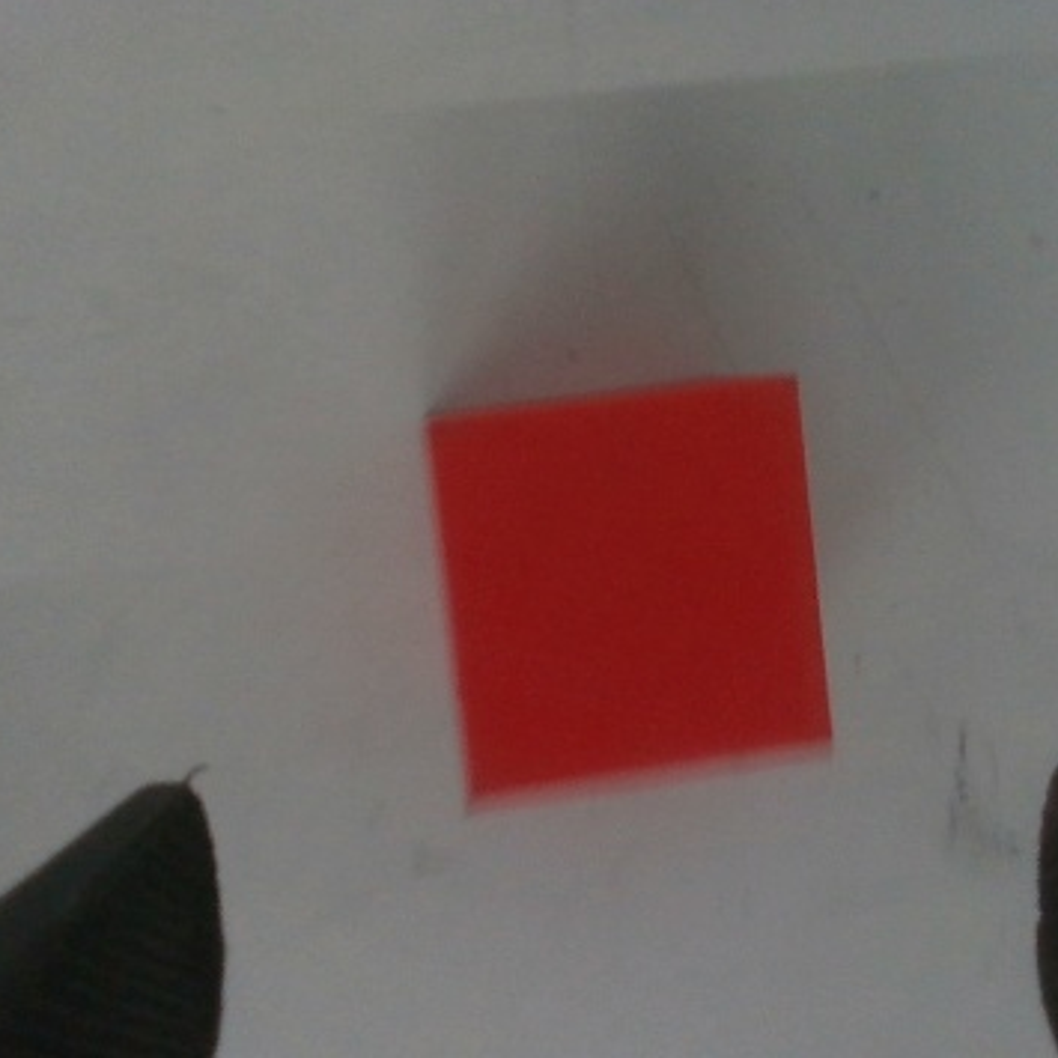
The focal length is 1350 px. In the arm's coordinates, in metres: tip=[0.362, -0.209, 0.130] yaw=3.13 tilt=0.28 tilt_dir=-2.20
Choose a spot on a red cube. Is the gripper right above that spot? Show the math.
Red cube: pixel (630, 582)
Spot straight below the gripper: (542, 699)
Offset right in the picture ≈ 0.012 m
Offset up in the picture ≈ 0.015 m
Picture right, in the arm's axes = (cos(yaw), sin(yaw)) = (cos(3.13), sin(3.13)) = (-1.000, 0.012)
Picture up, in the arm's axes = (-sin(yaw), cos(yaw)) = (-0.012, -1.000)
Move = offset right × picture right + offset up × picture up = 0.012 × (-1.000, 0.012) + 0.015 × (-0.012, -1.000) = (-0.012, -0.015) m
New position = tip + move = (0.362, -0.209) + (-0.012, -0.015) = (0.350, -0.224) m
Distance to move = √((-0.012)² + (-0.015)²) = 0.019 m
Lined up (within 0.02 m)? 0.019 < 0.02, so yes
